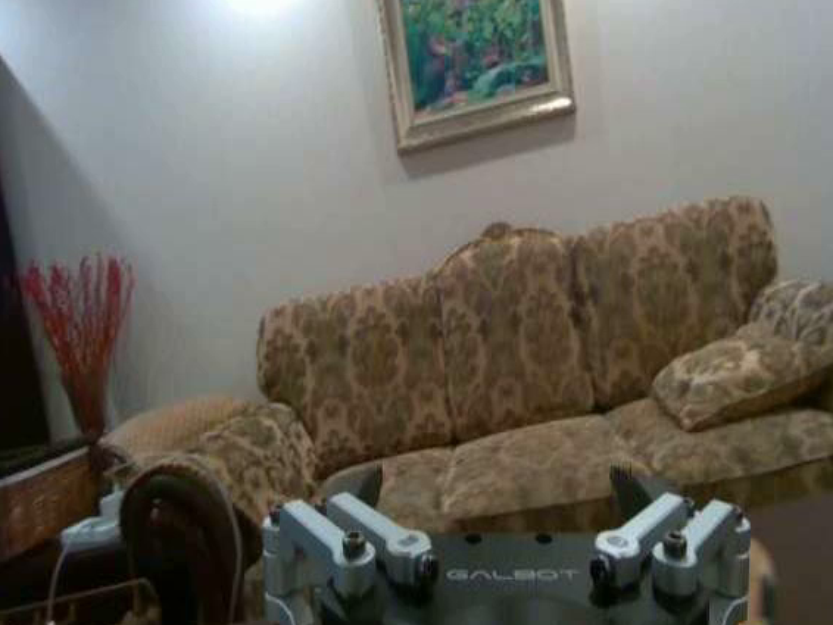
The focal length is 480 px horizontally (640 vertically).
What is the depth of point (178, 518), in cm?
128.8
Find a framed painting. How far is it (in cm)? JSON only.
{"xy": [476, 43], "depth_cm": 209.6}
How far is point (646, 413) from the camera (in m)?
1.56
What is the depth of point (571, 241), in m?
1.87
